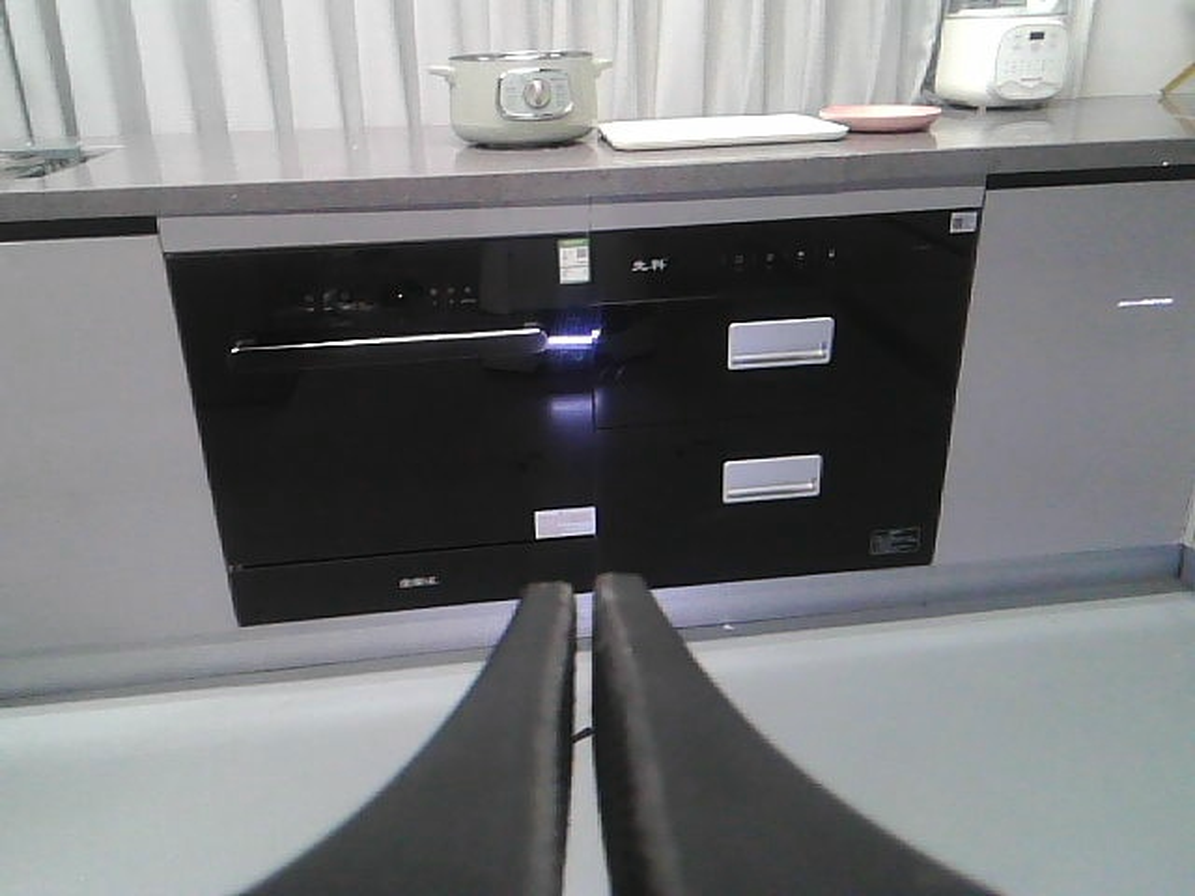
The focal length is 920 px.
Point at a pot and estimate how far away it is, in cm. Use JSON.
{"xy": [529, 98], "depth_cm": 140.8}
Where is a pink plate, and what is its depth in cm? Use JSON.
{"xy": [882, 120], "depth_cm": 147.8}
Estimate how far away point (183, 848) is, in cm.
121.8
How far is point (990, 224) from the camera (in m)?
1.38
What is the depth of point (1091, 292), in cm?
144.3
